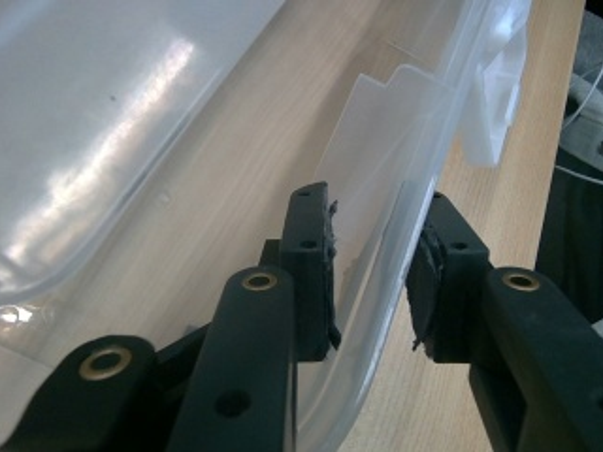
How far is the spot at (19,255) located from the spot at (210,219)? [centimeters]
Straight line: 6.8 cm.
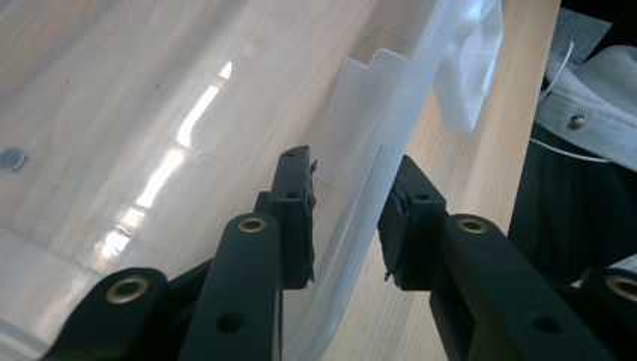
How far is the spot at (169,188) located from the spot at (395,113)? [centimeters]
Straight line: 12.9 cm.
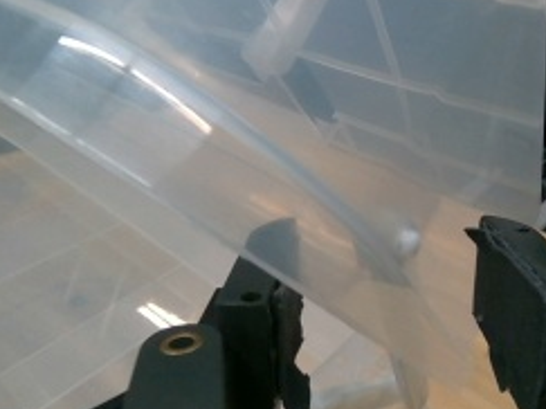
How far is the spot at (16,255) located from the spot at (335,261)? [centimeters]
Straight line: 41.1 cm.
